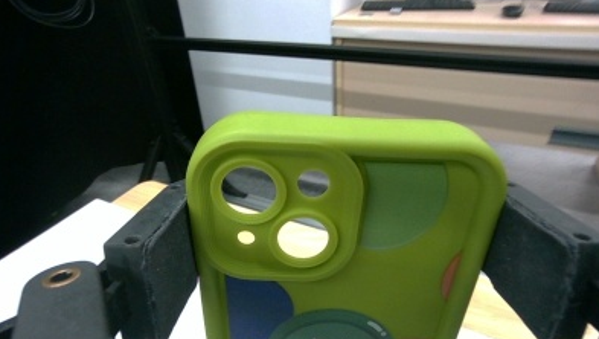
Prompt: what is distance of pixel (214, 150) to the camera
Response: 73 mm.

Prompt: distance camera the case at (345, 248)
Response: 81 mm.

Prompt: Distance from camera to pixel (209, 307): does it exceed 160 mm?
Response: Nope.

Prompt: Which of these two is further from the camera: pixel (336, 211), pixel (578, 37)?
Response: Pixel (578, 37).

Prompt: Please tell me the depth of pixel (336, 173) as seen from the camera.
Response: 75 mm.

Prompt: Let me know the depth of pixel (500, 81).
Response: 1117 mm.

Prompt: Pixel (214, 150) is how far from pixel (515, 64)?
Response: 942 mm.

